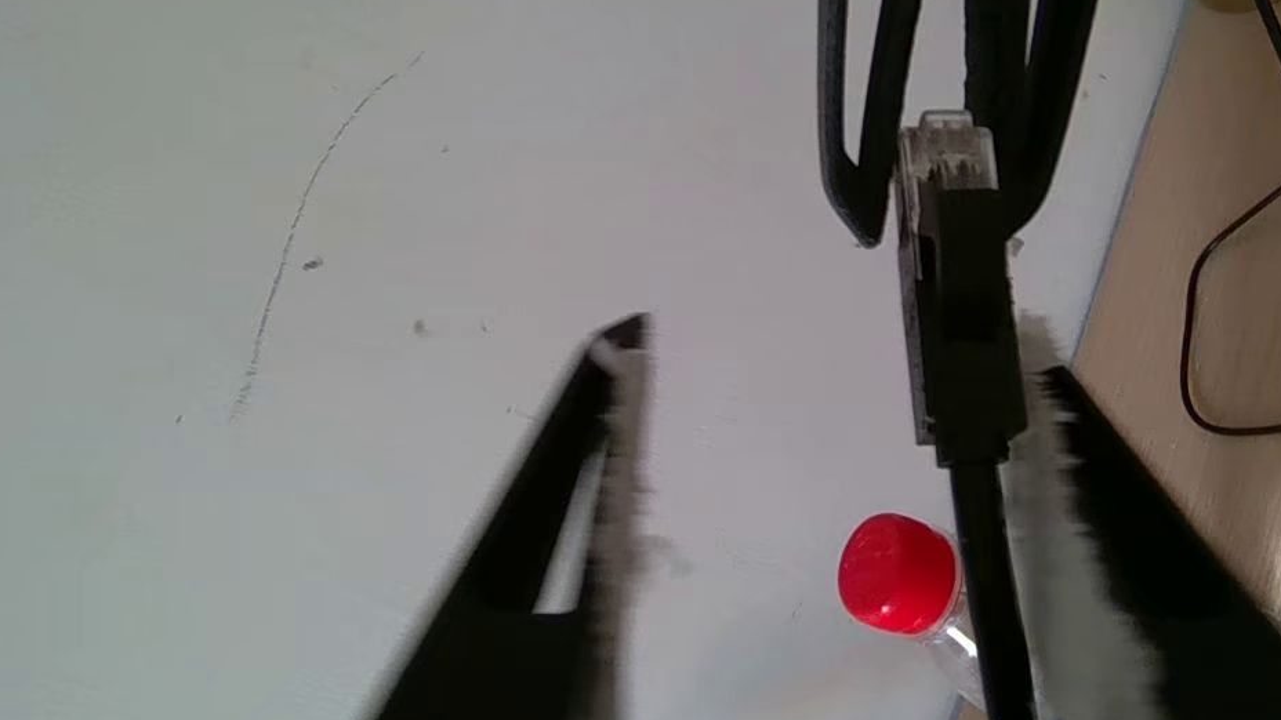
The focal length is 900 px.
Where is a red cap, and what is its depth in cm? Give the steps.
Location: (899, 562)
Edges: (880, 629), (917, 520)
Size in the image = √((917 - 880)² + (629 - 520)²) = 115 px
Real size ≈ 3.1 cm
Distance from the camera = focal length · real size / size in the image = 900 · 3.1 / 115 = 24.3 cm
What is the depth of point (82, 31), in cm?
32.4
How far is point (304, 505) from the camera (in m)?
0.36
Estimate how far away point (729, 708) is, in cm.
43.8
